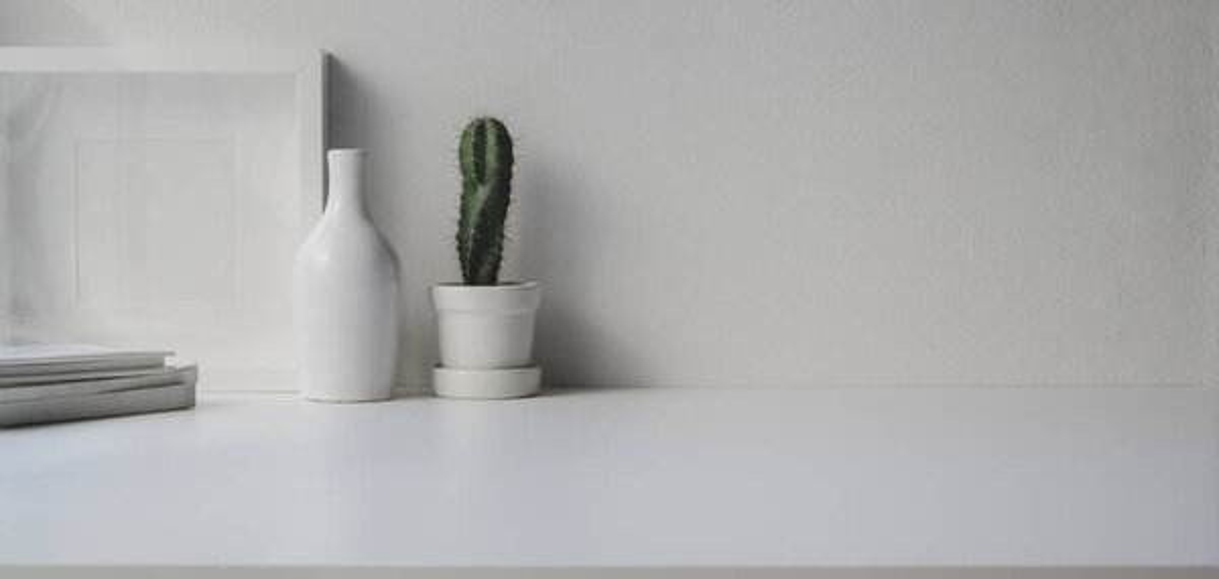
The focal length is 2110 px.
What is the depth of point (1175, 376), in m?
1.847
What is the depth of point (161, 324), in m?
1.814
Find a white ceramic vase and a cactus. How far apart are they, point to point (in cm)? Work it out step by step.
White ceramic vase: at (348, 295), depth ≈ 172.0 cm
Cactus: at (484, 200), depth ≈ 174.6 cm
Difference across the image ≈ 13.5 cm
Depth difference = 174.6 - 172.0 = 2.6 cm
Distance = √(difference across the image² + depth difference²) = √(13.5² + 2.6²) = 13.7 cm
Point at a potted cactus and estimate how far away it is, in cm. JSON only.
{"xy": [480, 291], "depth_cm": 174.6}
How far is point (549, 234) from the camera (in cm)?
184.7
